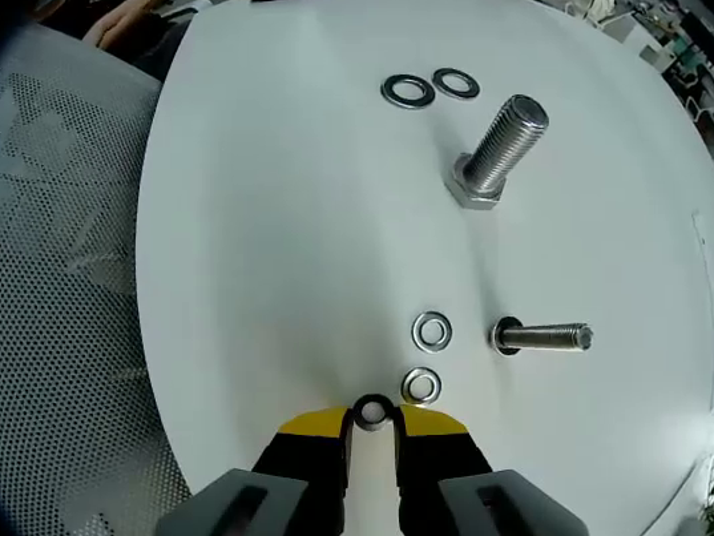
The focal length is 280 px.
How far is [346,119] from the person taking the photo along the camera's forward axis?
15.0 centimetres

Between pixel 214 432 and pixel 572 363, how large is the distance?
0.638 ft

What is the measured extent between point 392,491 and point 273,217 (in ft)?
0.484

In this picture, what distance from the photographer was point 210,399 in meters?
0.112

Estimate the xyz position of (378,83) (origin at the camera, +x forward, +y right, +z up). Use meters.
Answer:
(0.159, 0.014, 0.125)

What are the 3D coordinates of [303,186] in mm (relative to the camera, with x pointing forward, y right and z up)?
(138, -27, 42)

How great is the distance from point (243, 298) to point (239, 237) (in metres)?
0.031

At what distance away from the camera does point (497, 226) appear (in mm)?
135

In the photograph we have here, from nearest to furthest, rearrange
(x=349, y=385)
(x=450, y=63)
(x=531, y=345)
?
(x=531, y=345) → (x=349, y=385) → (x=450, y=63)

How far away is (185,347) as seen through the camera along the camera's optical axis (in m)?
0.118

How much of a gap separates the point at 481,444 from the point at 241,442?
11.8 centimetres

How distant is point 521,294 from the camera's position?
0.126 m

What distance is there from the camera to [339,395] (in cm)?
11.4

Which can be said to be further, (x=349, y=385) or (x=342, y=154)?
(x=342, y=154)

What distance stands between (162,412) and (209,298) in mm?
71

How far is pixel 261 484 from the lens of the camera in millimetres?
52

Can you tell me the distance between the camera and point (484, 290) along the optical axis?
12.6 cm

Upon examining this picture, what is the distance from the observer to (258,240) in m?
0.131

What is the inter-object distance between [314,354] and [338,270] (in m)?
0.039

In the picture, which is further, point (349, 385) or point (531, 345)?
point (349, 385)

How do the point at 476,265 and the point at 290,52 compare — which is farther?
the point at 290,52

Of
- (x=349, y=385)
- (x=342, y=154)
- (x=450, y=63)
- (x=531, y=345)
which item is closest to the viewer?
(x=531, y=345)

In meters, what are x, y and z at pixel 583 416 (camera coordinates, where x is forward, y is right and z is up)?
(0.109, 0.136, -0.086)
